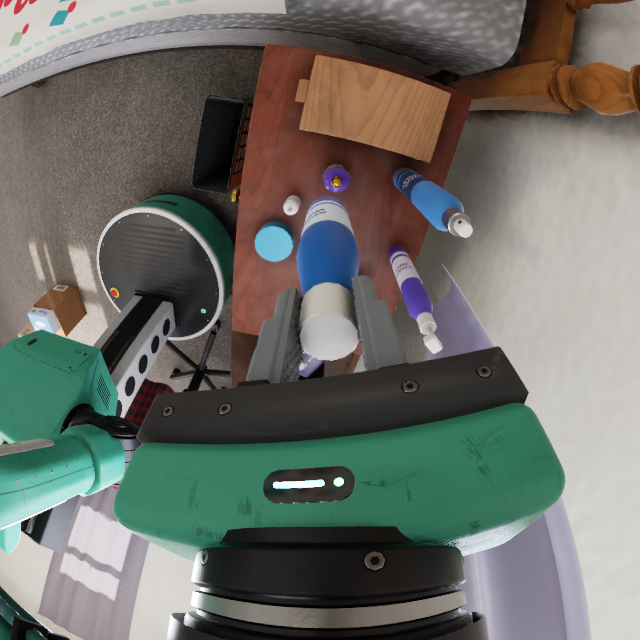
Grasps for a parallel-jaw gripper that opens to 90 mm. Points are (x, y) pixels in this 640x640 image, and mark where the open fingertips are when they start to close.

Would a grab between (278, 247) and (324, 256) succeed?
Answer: No

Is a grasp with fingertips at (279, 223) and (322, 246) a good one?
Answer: No

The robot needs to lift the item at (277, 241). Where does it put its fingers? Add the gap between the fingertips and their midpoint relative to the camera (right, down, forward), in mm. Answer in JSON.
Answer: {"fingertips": [[253, 229], [297, 249]], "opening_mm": 88, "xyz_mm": [-79, -144, 506]}

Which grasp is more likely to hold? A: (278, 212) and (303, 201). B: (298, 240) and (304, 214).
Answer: A

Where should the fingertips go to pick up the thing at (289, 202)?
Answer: [[278, 200], [303, 212]]

